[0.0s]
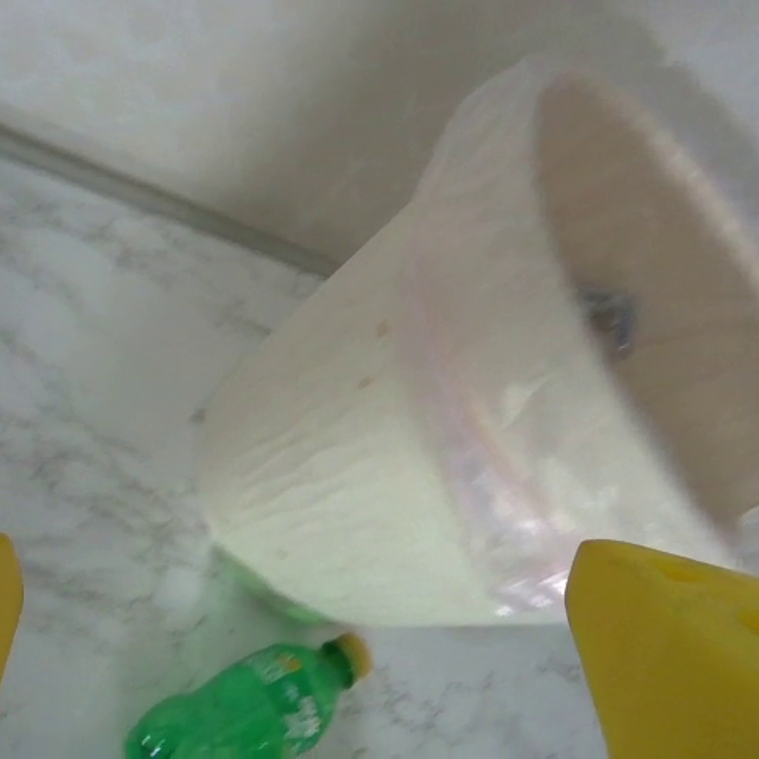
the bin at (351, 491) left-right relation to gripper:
right
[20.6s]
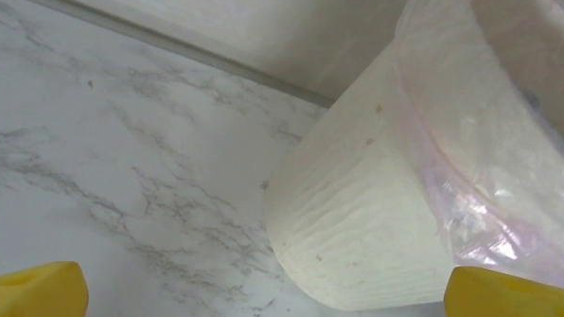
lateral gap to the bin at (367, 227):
right 8.2 cm
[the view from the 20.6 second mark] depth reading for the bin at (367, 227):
29.9 cm
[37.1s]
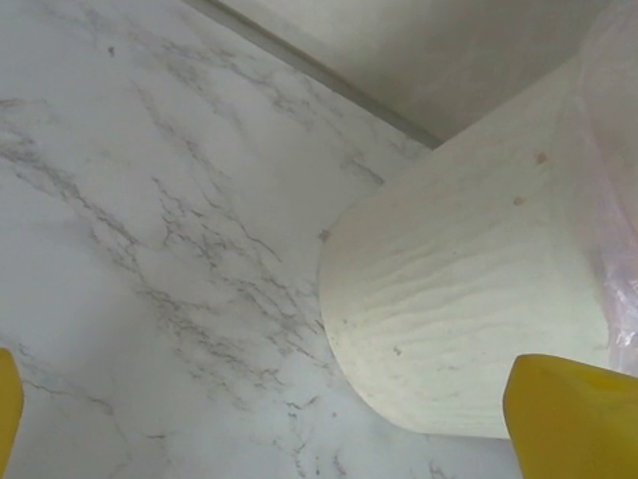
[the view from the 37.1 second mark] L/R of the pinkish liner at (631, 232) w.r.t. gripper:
right
